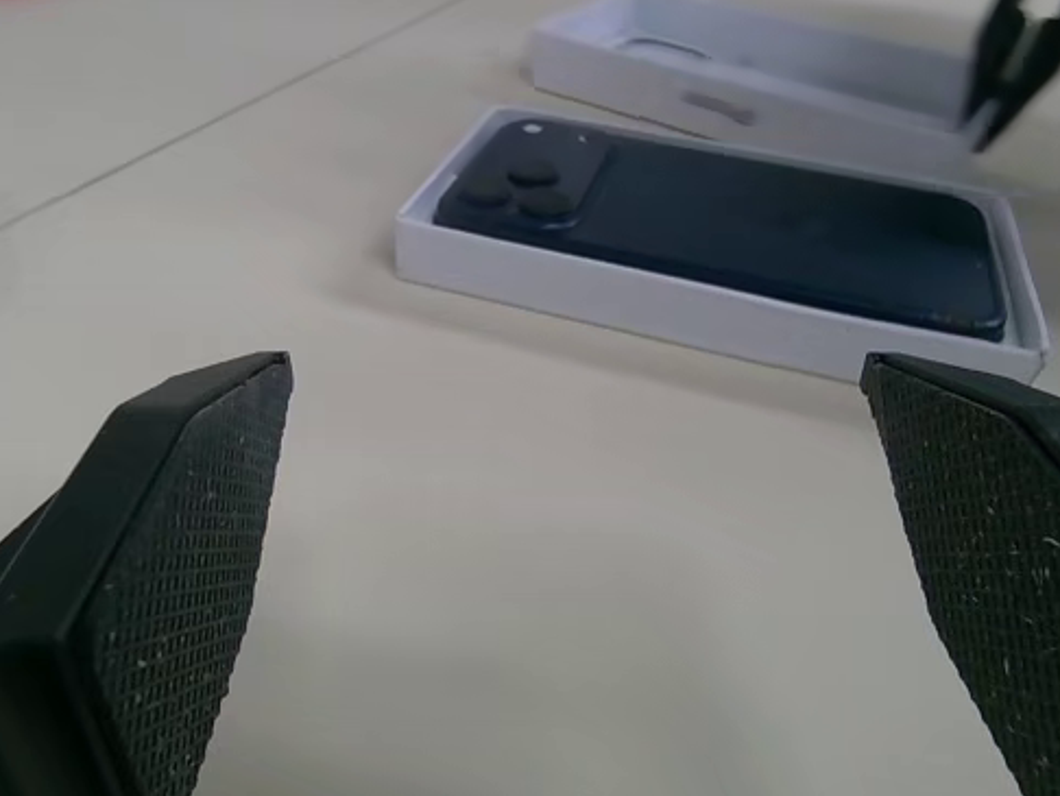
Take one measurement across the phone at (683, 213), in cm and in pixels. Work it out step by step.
Actual size ≈ 16.4 cm
Edge pixels: (461, 172), (997, 272)
Size in the image = √((997 − 461)² + (272 − 172)²) = 545 px
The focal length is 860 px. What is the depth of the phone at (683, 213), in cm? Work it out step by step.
Depth = focal length × actual size / size in the image = 860 × 16.4 / 545 = 25.9 cm
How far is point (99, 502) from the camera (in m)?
0.065
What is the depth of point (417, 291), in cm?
26.1
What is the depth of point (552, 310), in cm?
25.3
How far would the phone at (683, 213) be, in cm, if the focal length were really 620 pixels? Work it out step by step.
Depth = focal length × actual size / size in the image = 620 × 16.4 / 545 = 18.7 cm
